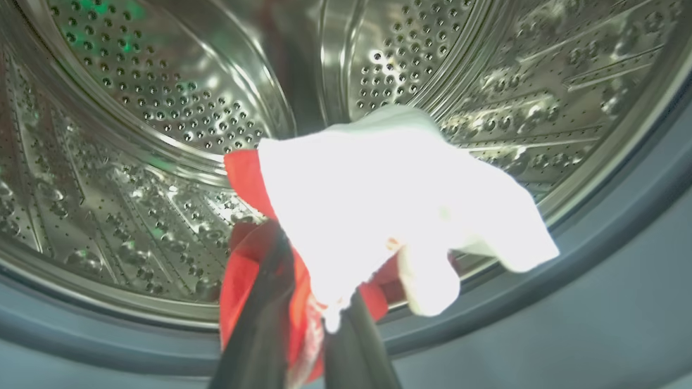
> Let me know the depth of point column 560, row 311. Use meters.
0.188 m.
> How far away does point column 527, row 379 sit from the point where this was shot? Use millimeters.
176 mm.
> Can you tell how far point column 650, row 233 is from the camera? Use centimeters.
17.5 cm.
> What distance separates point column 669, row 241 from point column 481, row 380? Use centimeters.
10.9 cm.
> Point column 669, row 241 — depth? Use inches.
6.6 in.
